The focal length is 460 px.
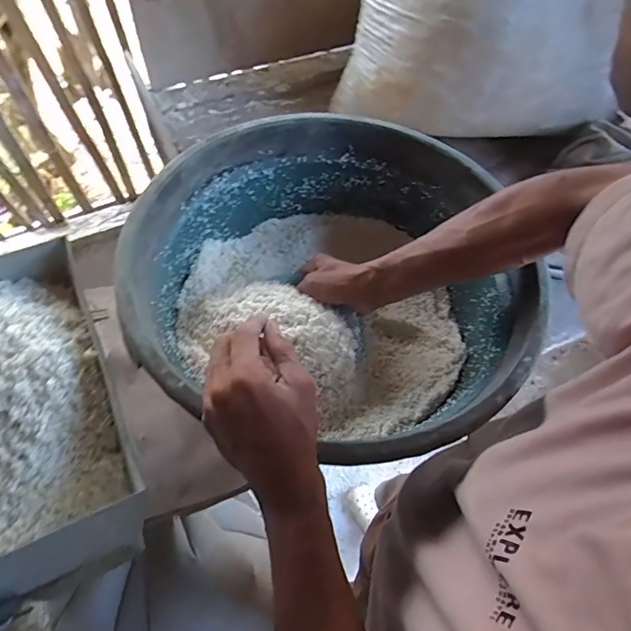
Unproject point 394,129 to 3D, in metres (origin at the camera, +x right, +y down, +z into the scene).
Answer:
(0.099, -0.232, 0.569)

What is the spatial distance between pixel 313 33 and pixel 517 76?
447mm

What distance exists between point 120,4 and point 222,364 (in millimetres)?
824

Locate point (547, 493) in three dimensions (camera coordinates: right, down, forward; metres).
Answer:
(0.134, 0.104, 0.265)

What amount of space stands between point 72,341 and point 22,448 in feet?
0.267

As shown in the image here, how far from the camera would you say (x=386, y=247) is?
649 mm

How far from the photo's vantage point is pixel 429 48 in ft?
2.193

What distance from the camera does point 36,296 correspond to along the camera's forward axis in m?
0.371

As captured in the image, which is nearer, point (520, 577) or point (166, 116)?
point (520, 577)

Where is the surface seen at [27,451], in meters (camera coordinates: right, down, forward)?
(-0.199, 0.094, 0.315)

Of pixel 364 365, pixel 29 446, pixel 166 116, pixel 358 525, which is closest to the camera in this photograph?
pixel 29 446

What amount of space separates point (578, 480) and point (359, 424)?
0.839 feet

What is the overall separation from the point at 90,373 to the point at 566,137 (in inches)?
33.41

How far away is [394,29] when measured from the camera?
69.3 centimetres

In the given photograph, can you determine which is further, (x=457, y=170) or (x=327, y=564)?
(x=457, y=170)

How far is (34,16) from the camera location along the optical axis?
1029mm

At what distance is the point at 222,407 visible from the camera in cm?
32.2

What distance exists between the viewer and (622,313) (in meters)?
0.309

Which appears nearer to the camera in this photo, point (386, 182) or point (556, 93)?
point (386, 182)

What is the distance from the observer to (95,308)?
580 millimetres

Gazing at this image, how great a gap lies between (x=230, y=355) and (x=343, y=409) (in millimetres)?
193

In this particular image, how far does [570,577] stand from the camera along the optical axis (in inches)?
8.39

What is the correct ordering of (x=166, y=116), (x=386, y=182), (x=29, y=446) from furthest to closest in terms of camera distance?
(x=166, y=116) > (x=386, y=182) > (x=29, y=446)
